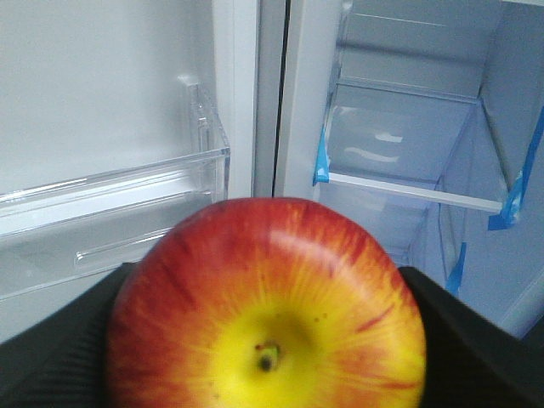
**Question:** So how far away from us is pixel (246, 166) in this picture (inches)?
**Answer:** Approximately 14.2 in

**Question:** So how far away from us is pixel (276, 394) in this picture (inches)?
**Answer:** Approximately 3.3 in

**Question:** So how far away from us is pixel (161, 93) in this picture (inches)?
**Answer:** Approximately 11.6 in

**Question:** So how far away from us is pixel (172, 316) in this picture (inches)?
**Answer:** Approximately 3.3 in

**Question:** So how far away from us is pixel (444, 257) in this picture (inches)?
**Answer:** Approximately 30.7 in

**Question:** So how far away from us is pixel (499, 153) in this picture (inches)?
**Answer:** Approximately 25.5 in

